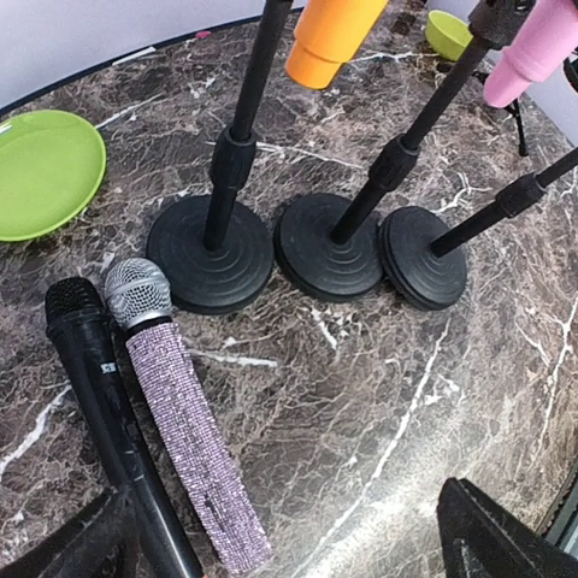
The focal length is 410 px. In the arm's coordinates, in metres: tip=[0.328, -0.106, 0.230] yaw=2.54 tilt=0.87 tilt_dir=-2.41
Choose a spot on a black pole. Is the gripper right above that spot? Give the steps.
Black pole: at (272, 15)
Where the gripper would land: (216, 482)
Offset right in the picture ≈ -0.009 m, after correcting for the viewing angle (in raw pixels, the point is right of the landing spot)
Offset up in the picture ≈ 0.174 m
Picture right, in the arm's axes = (cos(yaw), sin(yaw)) = (cos(2.54), sin(2.54)) = (-0.824, 0.566)
Picture up, in the arm's axes = (-sin(yaw), cos(yaw)) = (-0.566, -0.824)
Move = offset right × picture right + offset up × picture up = -0.009 × (-0.824, 0.566) + 0.174 × (-0.566, -0.824) = (-0.091, -0.148) m
New position = tip + move = (0.328, -0.106) + (-0.091, -0.148) = (0.237, -0.254) m
Distance to move = √((-0.091)² + (-0.148)²) = 0.174 m
Lined up (within 0.02 m)? 0.174 ≥ 0.02, so no
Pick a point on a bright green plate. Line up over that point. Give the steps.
Bright green plate: at (34, 171)
Where the gripper would land: (216, 482)
Offset right in the picture ≈ -0.186 m
Offset up in the picture ≈ 0.250 m
Picture right, in the arm's axes = (cos(yaw), sin(yaw)) = (cos(2.54), sin(2.54)) = (-0.824, 0.566)
Picture up, in the arm's axes = (-sin(yaw), cos(yaw)) = (-0.566, -0.824)
Move = offset right × picture right + offset up × picture up = -0.186 × (-0.824, 0.566) + 0.250 × (-0.566, -0.824) = (0.012, -0.311) m
New position = tip + move = (0.328, -0.106) + (0.012, -0.311) = (0.340, -0.417) m
Distance to move = √(0.012² + (-0.311)²) = 0.311 m
Lined up already (within 0.02 m)? 0.311 ≥ 0.02, so no
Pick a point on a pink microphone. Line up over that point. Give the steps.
Pink microphone: at (556, 27)
Where the gripper would land: (216, 482)
Offset right in the picture ≈ 0.134 m
Offset up in the picture ≈ 0.197 m
Picture right, in the arm's axes = (cos(yaw), sin(yaw)) = (cos(2.54), sin(2.54)) = (-0.824, 0.566)
Picture up, in the arm's axes = (-sin(yaw), cos(yaw)) = (-0.566, -0.824)
Move = offset right × picture right + offset up × picture up = 0.134 × (-0.824, 0.566) + 0.197 × (-0.566, -0.824) = (-0.222, -0.086) m
New position = tip + move = (0.328, -0.106) + (-0.222, -0.086) = (0.106, -0.192) m
Distance to move = √((-0.222)² + (-0.086)²) = 0.238 m
Lined up already (within 0.02 m)? 0.238 ≥ 0.02, so no
